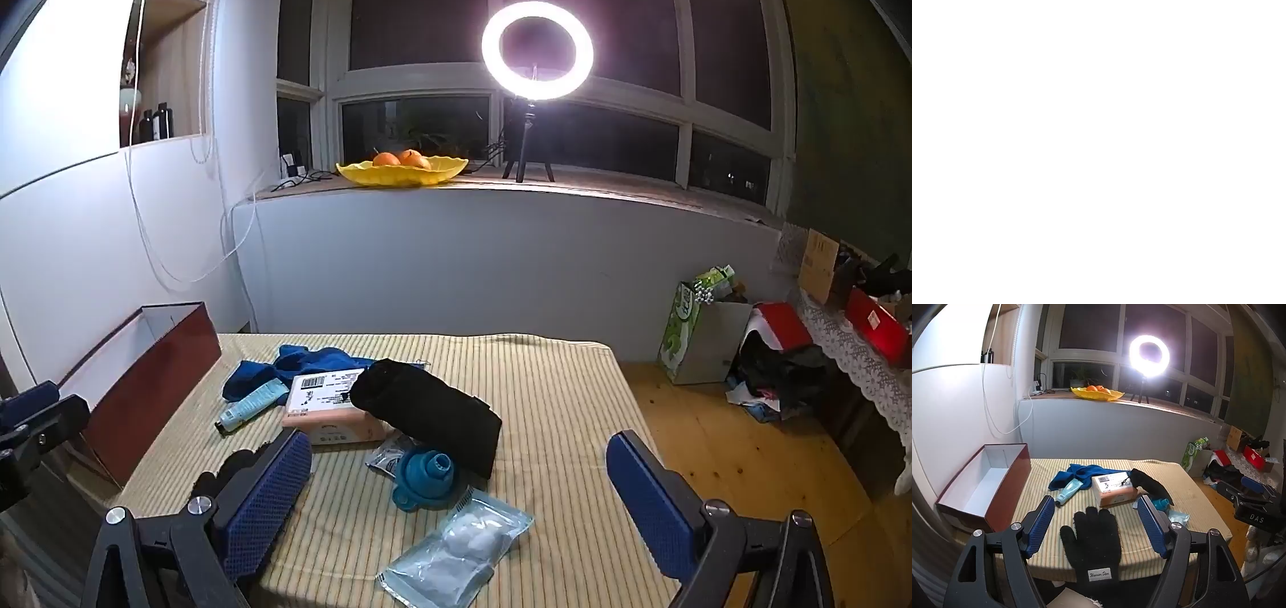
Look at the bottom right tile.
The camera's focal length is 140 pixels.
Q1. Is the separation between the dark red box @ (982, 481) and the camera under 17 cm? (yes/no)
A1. no

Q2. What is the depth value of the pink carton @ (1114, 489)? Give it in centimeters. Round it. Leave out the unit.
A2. 36

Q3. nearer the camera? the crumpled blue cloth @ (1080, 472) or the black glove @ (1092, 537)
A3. black glove

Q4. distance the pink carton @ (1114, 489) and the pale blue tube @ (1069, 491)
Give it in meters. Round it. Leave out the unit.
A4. 0.12

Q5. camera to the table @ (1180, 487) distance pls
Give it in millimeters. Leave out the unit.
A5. 459

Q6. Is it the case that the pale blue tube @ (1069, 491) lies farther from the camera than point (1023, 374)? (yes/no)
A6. no

